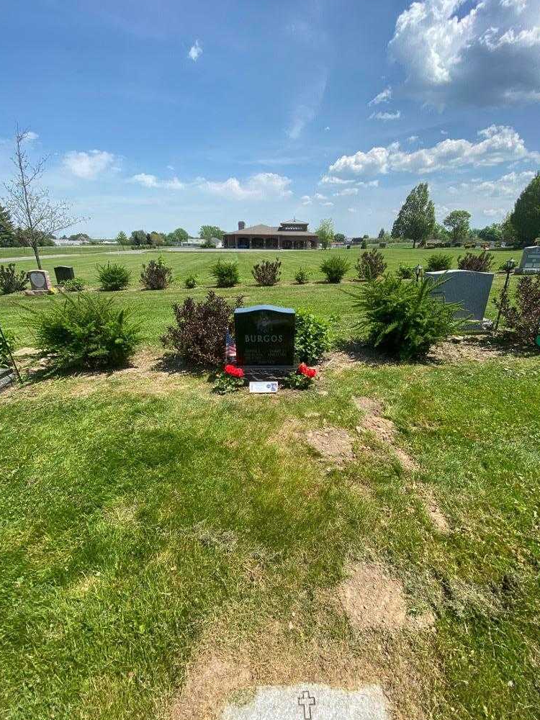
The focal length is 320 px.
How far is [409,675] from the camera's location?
1811mm

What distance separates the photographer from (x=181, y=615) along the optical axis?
208cm

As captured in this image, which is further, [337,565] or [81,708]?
[337,565]

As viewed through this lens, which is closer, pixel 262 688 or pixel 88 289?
pixel 262 688

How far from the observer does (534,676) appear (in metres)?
1.77

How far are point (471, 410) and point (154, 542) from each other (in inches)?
155

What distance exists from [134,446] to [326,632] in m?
2.55

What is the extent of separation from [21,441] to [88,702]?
295cm

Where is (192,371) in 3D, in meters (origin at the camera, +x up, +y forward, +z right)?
(-0.21, 5.67, -1.36)

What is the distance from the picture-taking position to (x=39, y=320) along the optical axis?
5.60 m

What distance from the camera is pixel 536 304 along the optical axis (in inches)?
242

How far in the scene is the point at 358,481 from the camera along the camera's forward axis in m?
3.10

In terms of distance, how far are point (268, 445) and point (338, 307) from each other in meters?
7.86

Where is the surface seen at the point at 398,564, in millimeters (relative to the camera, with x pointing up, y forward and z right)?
(-1497, 2371, 943)

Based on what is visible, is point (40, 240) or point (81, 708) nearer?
point (81, 708)

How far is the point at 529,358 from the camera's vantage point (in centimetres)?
583

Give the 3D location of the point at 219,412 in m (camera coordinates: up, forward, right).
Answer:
(-0.69, 4.29, -0.67)

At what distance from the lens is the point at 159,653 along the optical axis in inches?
74.9

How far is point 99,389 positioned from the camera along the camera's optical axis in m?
5.07

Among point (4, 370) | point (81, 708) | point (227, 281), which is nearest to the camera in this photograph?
point (81, 708)

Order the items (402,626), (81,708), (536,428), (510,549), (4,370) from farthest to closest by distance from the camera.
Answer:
(4,370) > (536,428) > (510,549) > (402,626) > (81,708)

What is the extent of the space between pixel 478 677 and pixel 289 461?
77.2 inches

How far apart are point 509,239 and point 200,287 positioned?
244 ft
